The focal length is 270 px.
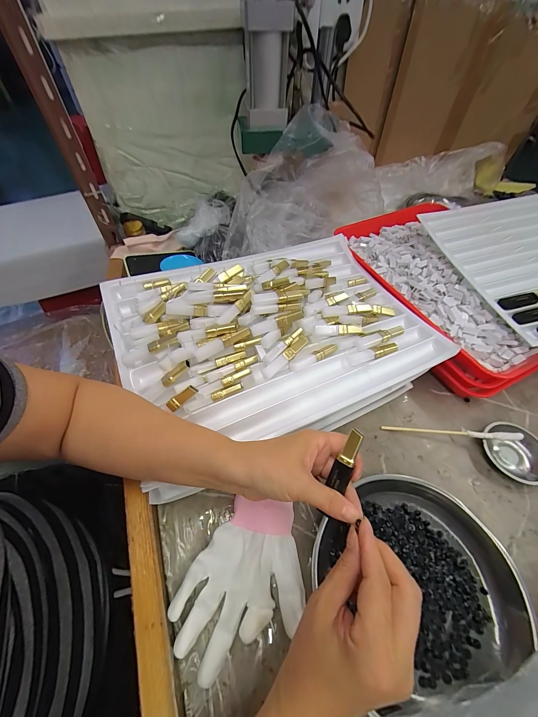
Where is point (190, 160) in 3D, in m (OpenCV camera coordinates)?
(-0.180, -0.452, 0.626)

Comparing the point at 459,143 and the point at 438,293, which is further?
the point at 459,143

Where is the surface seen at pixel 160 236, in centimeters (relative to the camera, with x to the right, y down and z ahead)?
(-25.4, -28.4, 64.2)

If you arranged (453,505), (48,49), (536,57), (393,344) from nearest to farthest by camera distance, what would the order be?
(453,505) < (393,344) < (48,49) < (536,57)

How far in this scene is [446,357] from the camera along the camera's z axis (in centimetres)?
36.6

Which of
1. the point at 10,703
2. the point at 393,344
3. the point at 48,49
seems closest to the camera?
the point at 10,703

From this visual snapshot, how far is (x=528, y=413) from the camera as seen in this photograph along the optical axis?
1.357 ft

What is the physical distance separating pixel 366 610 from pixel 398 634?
0.021m

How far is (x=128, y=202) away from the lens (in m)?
0.635

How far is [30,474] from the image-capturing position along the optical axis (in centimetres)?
38.1

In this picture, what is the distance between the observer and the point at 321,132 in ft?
1.584

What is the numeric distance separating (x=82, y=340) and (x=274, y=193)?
2.058 feet

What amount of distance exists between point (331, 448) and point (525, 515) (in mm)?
279

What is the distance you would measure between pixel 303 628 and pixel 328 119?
0.717 m

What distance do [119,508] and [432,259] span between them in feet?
2.138

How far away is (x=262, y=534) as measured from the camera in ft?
1.005

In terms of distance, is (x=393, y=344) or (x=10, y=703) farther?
(x=393, y=344)

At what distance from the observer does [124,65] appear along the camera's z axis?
47.1cm

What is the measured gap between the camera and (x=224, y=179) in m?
0.663

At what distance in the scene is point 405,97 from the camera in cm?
66.1

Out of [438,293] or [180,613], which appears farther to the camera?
[438,293]

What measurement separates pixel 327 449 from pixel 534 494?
11.87 inches

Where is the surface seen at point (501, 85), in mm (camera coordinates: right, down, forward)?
(573, -674, 677)
